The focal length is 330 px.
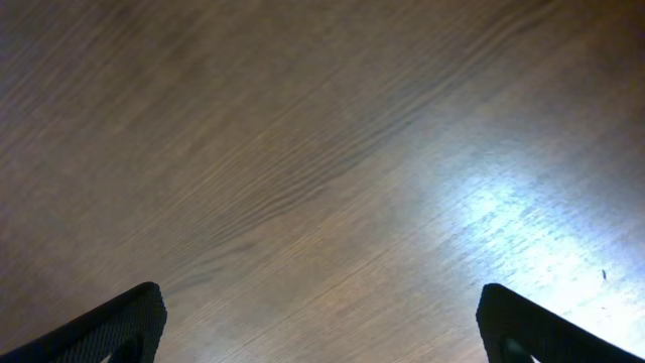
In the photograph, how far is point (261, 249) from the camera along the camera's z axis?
0.895ft

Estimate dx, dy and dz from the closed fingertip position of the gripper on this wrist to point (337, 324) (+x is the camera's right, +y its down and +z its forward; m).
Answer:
(0.016, 0.097, 0.204)

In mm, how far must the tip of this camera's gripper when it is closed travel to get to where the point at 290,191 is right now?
166

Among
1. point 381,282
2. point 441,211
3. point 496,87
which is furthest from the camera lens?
point 381,282

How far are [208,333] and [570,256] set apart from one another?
0.330 m

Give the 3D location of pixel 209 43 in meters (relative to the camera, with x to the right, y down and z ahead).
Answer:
(-0.075, -0.093, 0.222)

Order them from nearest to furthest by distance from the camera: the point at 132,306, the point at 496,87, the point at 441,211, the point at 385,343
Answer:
the point at 132,306 → the point at 496,87 → the point at 441,211 → the point at 385,343

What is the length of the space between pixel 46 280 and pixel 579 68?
455 mm

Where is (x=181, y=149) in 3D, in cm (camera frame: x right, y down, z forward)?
(-10.3, -2.3, 24.5)

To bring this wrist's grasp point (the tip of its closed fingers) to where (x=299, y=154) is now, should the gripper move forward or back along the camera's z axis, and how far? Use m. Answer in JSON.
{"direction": "forward", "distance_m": 0.153}

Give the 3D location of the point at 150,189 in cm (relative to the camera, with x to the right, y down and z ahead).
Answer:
(-13.2, 0.7, 25.4)

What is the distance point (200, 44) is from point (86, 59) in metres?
0.080

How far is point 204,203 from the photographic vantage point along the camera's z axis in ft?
0.849

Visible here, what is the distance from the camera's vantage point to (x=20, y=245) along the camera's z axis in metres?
0.268

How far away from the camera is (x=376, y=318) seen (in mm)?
297

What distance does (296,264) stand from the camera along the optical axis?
0.278m

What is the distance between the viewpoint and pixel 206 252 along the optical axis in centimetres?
27.3

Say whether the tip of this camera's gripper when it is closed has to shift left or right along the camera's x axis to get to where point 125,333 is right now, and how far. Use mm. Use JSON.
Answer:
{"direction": "left", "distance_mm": 46}

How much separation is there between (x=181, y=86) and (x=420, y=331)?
291 millimetres

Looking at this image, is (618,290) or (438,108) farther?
(618,290)

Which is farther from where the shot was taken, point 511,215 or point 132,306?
point 511,215

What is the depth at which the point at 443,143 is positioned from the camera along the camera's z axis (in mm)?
247

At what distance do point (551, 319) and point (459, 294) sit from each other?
0.802 feet

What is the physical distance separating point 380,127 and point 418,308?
6.66 inches

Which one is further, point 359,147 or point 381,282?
point 381,282

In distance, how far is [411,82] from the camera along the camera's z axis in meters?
0.232

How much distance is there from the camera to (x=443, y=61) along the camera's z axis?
0.748ft
